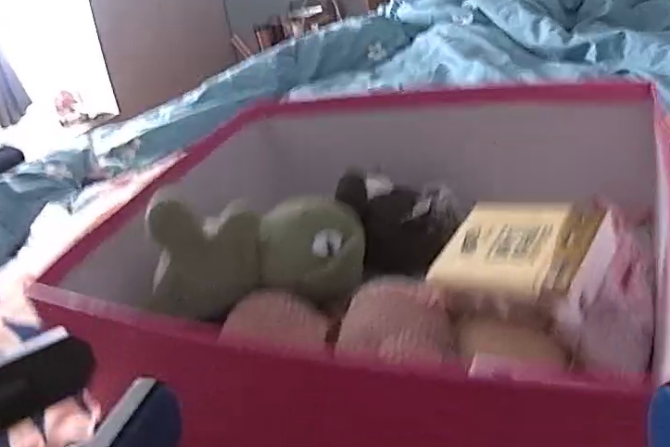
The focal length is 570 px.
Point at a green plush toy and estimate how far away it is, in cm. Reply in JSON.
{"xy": [303, 249], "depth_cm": 29.3}
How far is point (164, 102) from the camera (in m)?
2.524
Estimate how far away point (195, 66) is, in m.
2.659
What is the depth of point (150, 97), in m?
2.441
